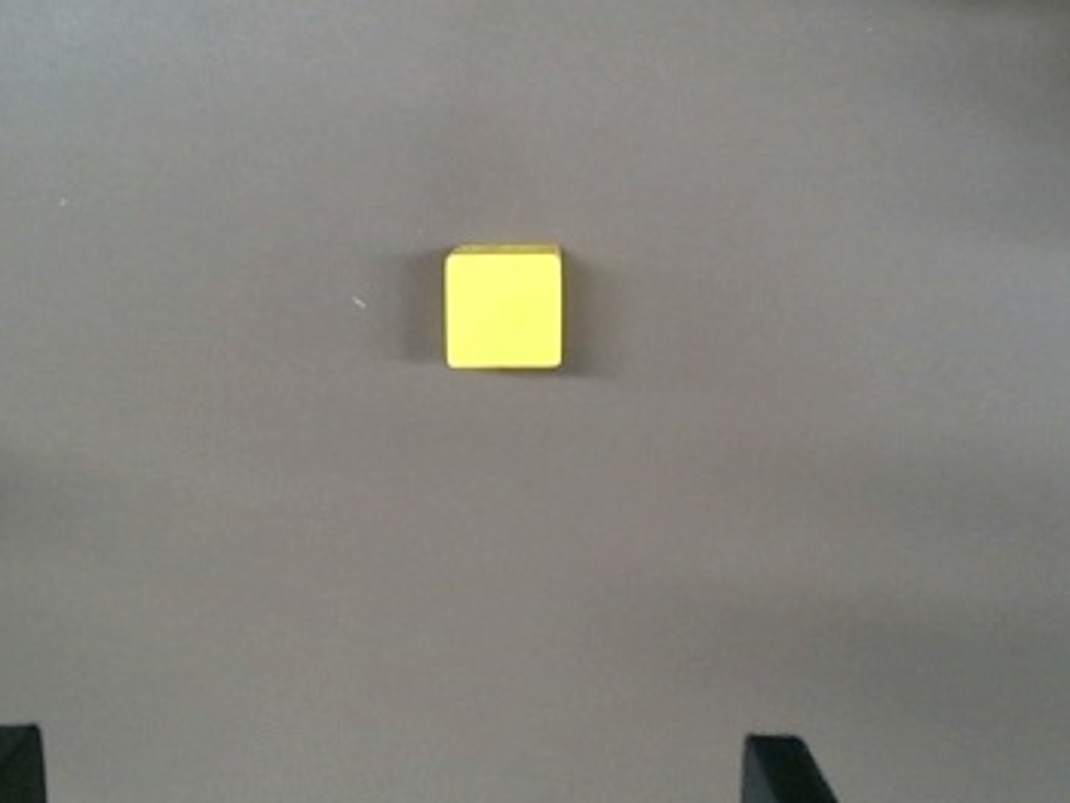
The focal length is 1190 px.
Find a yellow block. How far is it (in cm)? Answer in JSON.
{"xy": [507, 289], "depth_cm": 51.2}
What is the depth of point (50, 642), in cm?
60.2
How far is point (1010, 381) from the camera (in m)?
0.554
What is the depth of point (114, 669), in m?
0.602
